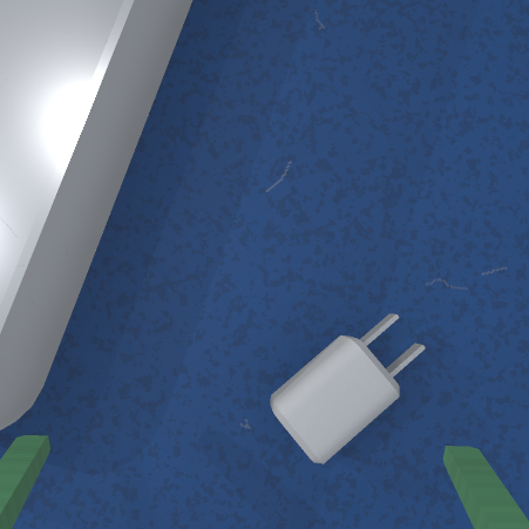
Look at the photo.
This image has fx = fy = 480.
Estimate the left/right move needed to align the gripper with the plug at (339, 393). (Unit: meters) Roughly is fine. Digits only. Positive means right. 0.03
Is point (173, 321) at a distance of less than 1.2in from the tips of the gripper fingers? Nope
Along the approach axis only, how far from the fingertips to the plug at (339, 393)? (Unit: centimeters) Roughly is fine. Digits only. 3
